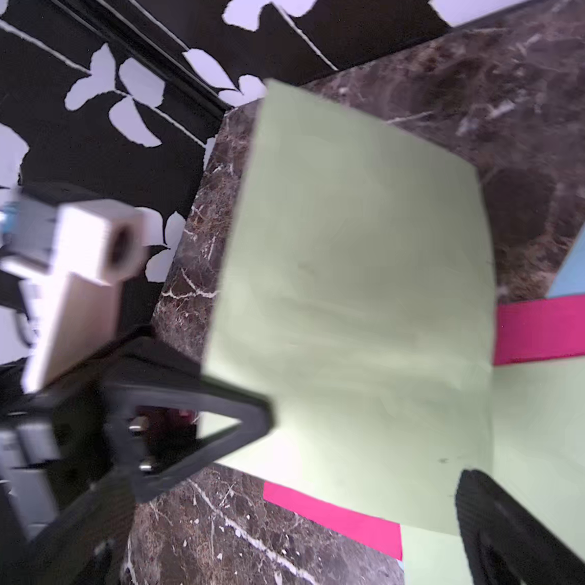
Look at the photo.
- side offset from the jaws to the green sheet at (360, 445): 3.1 cm to the right.
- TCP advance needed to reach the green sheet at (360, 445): 5.1 cm.
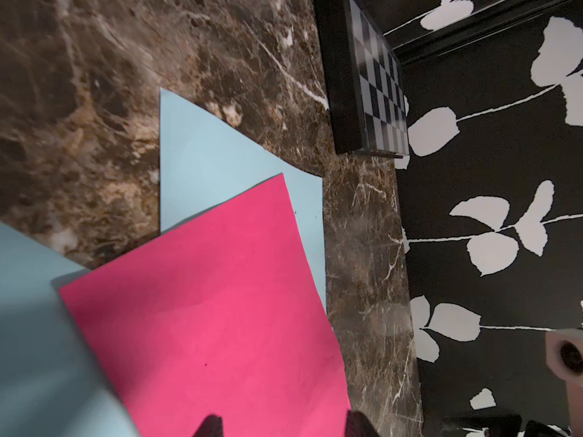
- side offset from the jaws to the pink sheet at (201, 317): 3.6 cm to the left.
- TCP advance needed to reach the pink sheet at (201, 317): 4.7 cm.
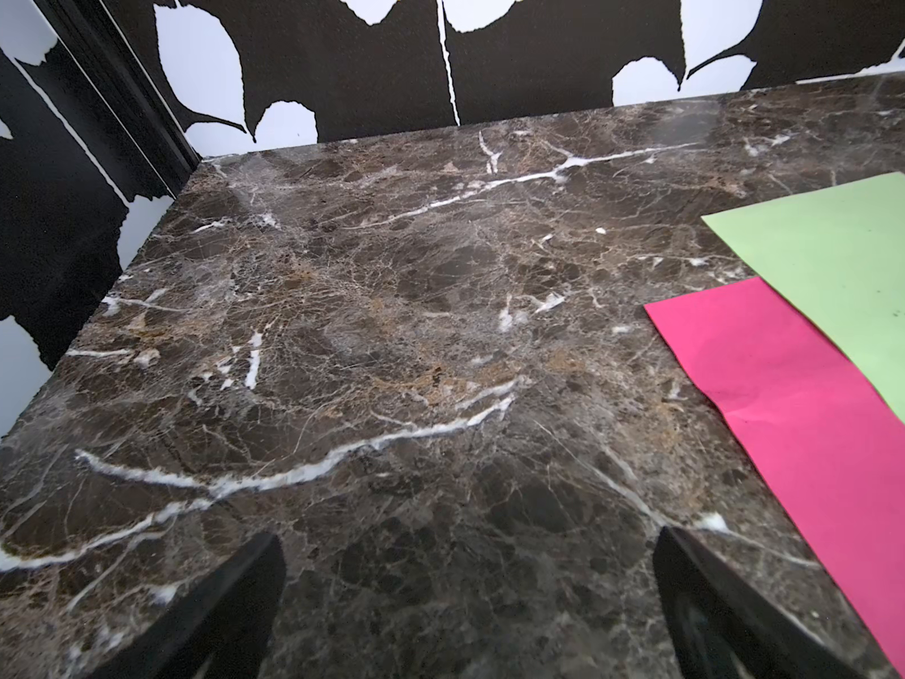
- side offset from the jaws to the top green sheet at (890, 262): 24.4 cm to the right.
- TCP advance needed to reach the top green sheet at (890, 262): 14.8 cm.
